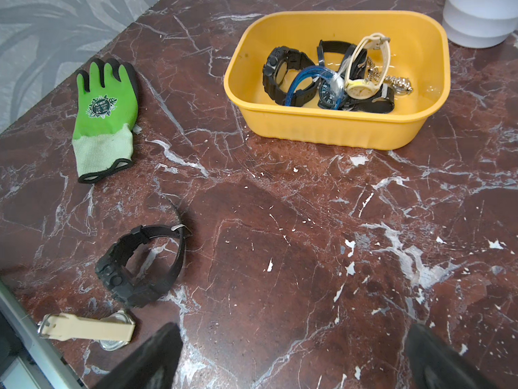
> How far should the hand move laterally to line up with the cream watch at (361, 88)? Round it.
The left/right displacement of the cream watch at (361, 88) relative to the tool tip is 8 centimetres to the right.
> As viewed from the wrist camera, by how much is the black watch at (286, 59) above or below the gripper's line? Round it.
According to the wrist camera, the black watch at (286, 59) sits relative to the claw's center line at 11 centimetres up.
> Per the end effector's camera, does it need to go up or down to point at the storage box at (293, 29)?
In the camera picture, the vertical way to aim at the storage box at (293, 29) is up.
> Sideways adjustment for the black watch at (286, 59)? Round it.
The TCP must translate sideways to align with the black watch at (286, 59), by 1 centimetre to the left.
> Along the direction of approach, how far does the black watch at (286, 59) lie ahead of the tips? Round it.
To be level with the black watch at (286, 59), the gripper must still advance 30 centimetres.
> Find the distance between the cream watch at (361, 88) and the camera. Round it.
In camera coordinates, the cream watch at (361, 88) has a depth of 27 centimetres.
